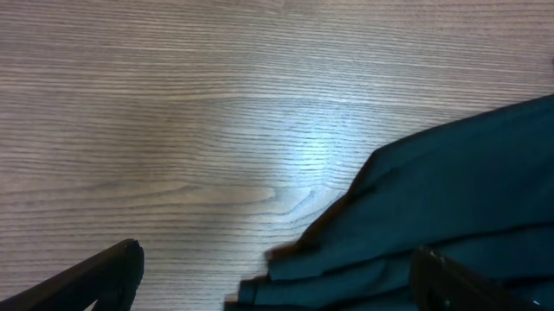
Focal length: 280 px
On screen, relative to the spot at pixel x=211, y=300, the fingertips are higher.
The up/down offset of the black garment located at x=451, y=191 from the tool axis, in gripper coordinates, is 9 centimeters down.
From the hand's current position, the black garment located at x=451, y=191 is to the right.
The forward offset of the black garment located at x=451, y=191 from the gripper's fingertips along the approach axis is 18 centimeters.
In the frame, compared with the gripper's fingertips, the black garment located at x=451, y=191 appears higher.
